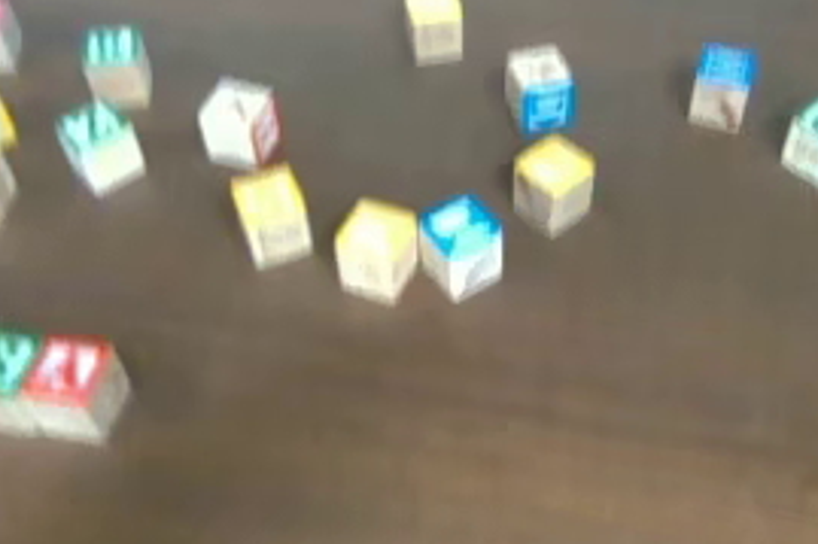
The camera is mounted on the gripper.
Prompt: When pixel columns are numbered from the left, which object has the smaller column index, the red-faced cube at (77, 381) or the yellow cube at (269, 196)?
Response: The red-faced cube.

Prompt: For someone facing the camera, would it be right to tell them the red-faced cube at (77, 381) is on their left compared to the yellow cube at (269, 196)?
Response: No.

